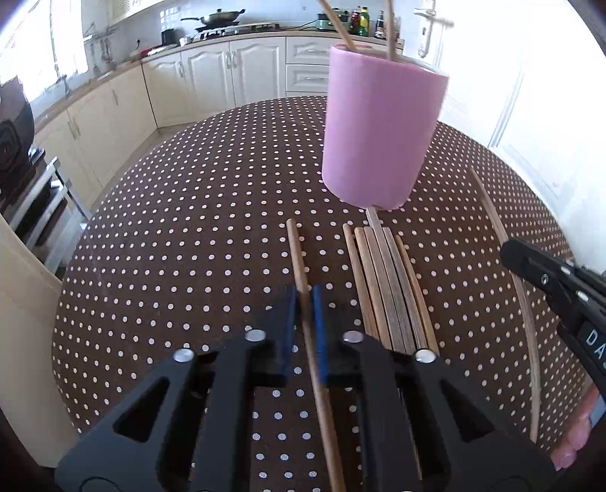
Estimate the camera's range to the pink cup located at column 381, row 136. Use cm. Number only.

12

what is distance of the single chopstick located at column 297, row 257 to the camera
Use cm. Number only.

14

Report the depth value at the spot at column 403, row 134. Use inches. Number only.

5

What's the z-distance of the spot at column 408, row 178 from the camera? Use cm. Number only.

15

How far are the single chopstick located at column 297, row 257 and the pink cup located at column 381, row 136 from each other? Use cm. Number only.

9

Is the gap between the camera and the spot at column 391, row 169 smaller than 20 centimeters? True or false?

true

